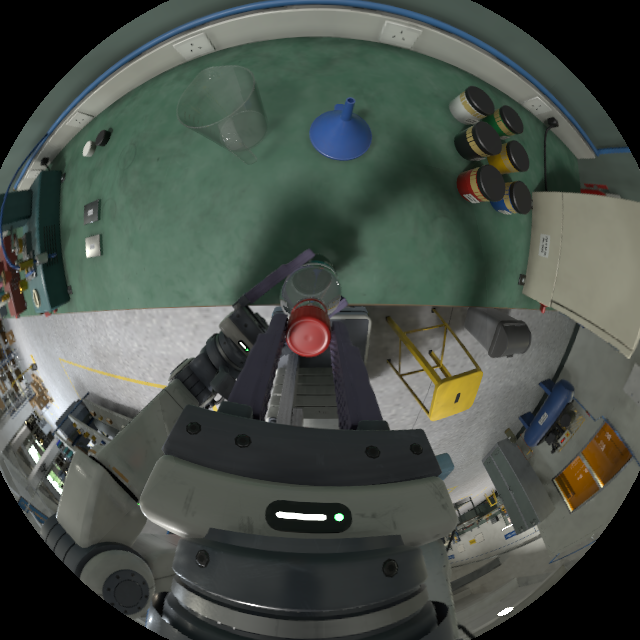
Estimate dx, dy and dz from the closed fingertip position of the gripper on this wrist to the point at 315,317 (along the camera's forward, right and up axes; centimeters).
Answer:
(-2.2, 0.6, 0.7)

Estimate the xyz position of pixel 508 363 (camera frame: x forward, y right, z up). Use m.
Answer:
(1.604, 2.000, -0.461)

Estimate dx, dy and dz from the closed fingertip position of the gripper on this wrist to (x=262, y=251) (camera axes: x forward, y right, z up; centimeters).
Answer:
(20.9, -9.9, 13.4)

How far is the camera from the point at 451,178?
313mm

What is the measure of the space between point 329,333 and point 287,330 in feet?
0.098

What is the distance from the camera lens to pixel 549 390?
1613mm

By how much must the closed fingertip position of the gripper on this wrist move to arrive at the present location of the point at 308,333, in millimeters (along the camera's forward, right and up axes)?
(-18, 1, -4)

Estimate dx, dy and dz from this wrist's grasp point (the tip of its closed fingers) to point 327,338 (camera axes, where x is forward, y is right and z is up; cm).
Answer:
(-1.6, 1.4, -0.8)

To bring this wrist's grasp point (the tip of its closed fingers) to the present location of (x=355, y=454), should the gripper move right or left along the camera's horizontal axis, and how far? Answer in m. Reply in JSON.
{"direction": "right", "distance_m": 0.019}

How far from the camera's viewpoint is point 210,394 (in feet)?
0.851

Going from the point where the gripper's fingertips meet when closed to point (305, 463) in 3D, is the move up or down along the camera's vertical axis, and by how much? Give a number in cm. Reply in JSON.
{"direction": "down", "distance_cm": 3.2}

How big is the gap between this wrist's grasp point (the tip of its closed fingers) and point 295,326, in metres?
0.022

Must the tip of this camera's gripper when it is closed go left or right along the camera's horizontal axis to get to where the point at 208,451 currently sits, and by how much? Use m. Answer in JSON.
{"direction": "left", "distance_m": 0.020}

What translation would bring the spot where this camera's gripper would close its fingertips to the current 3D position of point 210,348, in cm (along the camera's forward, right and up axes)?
(7.5, -12.9, -3.0)

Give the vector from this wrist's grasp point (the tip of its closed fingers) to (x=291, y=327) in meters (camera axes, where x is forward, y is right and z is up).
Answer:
(-0.020, -0.011, 0.000)

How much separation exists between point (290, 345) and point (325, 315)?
0.113 ft

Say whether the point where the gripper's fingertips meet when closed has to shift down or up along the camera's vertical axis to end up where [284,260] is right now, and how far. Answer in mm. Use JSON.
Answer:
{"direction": "up", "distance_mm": 117}

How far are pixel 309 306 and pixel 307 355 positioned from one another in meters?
0.037

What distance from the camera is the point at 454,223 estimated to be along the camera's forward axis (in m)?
0.353

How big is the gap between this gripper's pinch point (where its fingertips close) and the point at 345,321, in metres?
0.970
